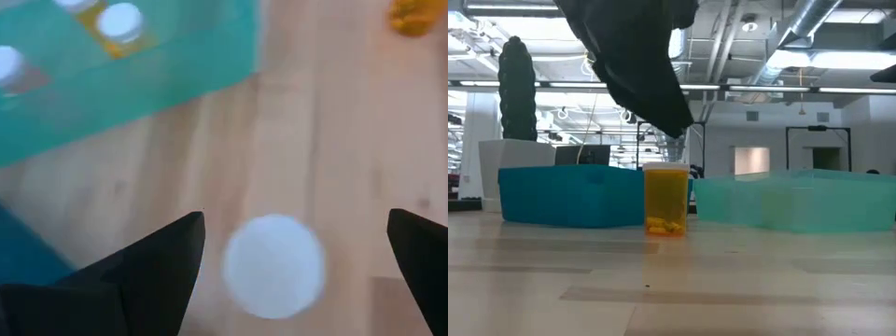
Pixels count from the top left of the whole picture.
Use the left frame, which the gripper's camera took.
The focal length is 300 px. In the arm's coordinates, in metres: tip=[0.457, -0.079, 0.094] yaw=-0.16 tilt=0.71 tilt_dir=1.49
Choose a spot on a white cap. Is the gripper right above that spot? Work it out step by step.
White cap: pixel (273, 266)
Where the gripper would land: (294, 236)
Gap right in the picture ~ -0.009 m
Gap up in the picture ~ -0.013 m
Picture right, in the arm's axes = (cos(yaw), sin(yaw)) = (cos(-0.16), sin(-0.16)) = (0.987, -0.159)
Picture up, in the arm's axes = (-sin(yaw), cos(yaw)) = (0.159, 0.987)
Move = gap right * picture right + gap up * picture up = -0.009 * (0.987, -0.159) + (-0.013) * (0.159, 0.987) = (-0.011, -0.011) m
Target = tip + move = (0.457, -0.079) + (-0.011, -0.011) = (0.446, -0.090) m
Distance to move = sqrt((-0.011)**2 + (-0.011)**2) = 0.016 m
Lined up (within 0.02 m)? 0.016 < 0.02, so yes
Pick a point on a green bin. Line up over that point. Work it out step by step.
Green bin: pixel (105, 93)
Where the gripper would land: (294, 236)
Gap right in the picture ~ -0.119 m
Gap up in the picture ~ 0.097 m
Picture right, in the arm's axes = (cos(yaw), sin(yaw)) = (cos(-0.16), sin(-0.16)) = (0.987, -0.159)
Picture up, in the arm's axes = (-sin(yaw), cos(yaw)) = (0.159, 0.987)
Move = gap right * picture right + gap up * picture up = -0.119 * (0.987, -0.159) + 0.097 * (0.159, 0.987) = (-0.102, 0.115) m
Target = tip + move = (0.457, -0.079) + (-0.102, 0.115) = (0.355, 0.036) m
Distance to move = sqrt((-0.102)**2 + 0.115**2) = 0.154 m
Lined up before the move (within 0.02 m)? 0.154 >= 0.02, so no
